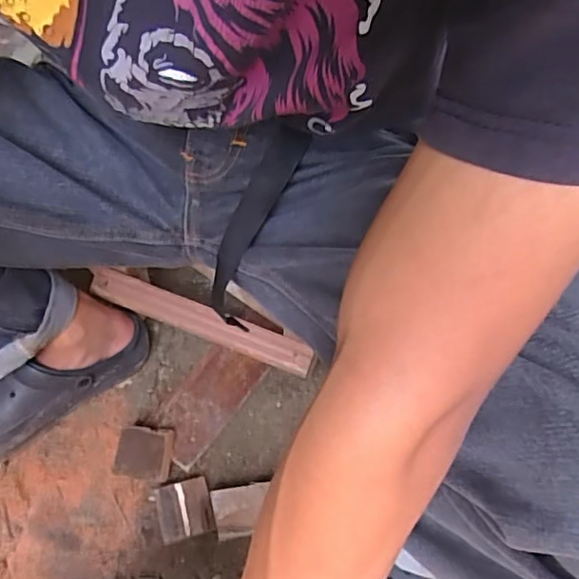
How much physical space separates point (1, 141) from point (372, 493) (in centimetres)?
38.9

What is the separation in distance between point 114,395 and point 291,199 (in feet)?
1.393

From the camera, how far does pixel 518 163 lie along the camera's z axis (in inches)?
7.35

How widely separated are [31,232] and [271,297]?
205 millimetres

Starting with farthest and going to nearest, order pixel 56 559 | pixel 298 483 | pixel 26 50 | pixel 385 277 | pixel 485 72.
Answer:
pixel 26 50
pixel 56 559
pixel 298 483
pixel 385 277
pixel 485 72

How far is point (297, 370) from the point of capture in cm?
67.7

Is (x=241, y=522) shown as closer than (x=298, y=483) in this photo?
No

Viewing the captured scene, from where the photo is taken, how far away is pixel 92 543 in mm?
643

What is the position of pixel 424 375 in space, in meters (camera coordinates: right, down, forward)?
(0.050, 0.032, 0.211)

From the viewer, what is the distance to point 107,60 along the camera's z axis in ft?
0.998

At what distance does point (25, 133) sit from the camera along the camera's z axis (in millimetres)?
458

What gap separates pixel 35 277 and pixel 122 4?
0.396m

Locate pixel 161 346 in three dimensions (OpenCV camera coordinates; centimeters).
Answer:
(-17.7, 7.9, 78.4)

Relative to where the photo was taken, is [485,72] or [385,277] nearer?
[485,72]

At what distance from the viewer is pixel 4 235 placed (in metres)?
0.477

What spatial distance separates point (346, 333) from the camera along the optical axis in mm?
234

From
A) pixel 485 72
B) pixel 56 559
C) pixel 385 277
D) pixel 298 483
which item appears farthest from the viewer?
pixel 56 559

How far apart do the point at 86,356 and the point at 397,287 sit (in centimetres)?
54.1

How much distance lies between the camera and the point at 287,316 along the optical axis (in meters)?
0.464

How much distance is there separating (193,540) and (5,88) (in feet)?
1.687

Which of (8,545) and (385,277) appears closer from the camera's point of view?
(385,277)

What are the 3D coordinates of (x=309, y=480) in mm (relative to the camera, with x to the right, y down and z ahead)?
(8, 78, 233)

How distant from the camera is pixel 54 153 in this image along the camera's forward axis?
0.470m
